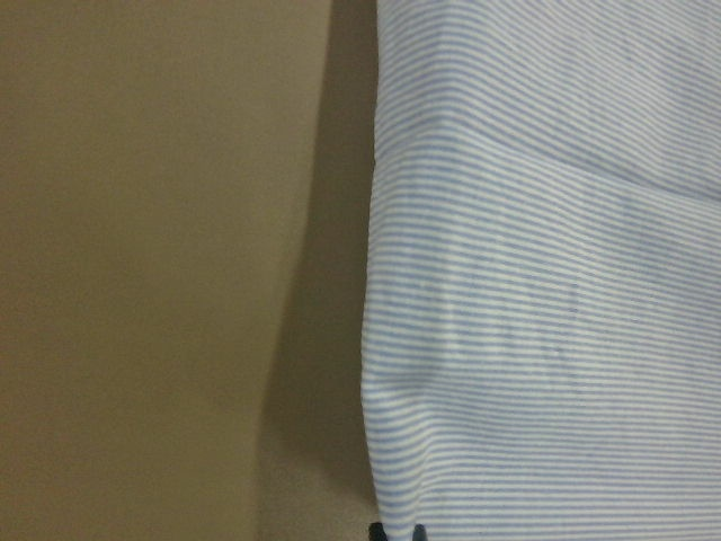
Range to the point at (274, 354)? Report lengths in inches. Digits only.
6.9
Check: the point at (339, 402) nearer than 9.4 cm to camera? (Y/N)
N
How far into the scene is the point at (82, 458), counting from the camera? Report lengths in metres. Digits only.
0.162
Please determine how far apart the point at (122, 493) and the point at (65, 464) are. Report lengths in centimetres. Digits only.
1.9
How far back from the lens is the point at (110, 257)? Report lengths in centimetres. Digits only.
16.3
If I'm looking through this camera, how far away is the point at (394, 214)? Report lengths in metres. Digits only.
0.169
